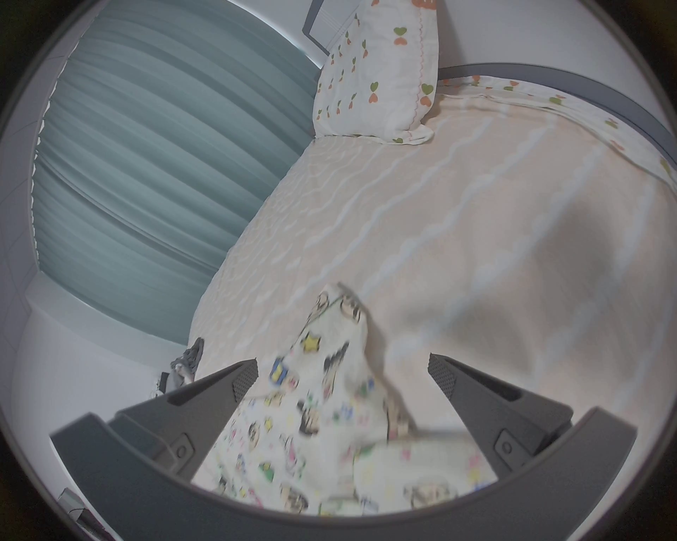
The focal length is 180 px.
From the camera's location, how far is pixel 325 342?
0.184 meters

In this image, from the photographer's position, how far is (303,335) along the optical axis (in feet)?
0.651

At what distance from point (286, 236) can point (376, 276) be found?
0.308m

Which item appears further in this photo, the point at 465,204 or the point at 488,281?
the point at 465,204

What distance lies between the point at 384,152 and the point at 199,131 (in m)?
1.225

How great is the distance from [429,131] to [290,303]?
0.376 meters

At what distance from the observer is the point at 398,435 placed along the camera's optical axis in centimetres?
10.2

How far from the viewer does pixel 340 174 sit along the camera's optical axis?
0.377 meters

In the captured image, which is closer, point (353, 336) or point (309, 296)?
point (353, 336)

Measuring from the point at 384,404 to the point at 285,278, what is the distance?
278 millimetres

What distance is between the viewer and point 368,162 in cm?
31.8

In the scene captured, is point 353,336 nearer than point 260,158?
Yes

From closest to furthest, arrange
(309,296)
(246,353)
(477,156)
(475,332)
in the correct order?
1. (475,332)
2. (477,156)
3. (309,296)
4. (246,353)

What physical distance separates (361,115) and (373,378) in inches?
18.27

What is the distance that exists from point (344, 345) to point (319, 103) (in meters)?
0.821

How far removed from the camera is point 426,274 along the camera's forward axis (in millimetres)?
158

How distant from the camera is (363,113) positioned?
1.025 feet

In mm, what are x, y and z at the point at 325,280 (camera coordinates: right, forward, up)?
(-17, 259, -14)

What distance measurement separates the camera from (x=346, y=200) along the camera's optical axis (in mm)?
312

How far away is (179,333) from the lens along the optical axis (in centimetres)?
177.1

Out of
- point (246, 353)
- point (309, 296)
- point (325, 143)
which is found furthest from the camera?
point (325, 143)

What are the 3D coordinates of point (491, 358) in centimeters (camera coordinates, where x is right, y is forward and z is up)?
(10.5, 9.5, -6.1)

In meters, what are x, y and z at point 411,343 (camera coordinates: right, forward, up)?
(0.063, 0.143, -0.062)
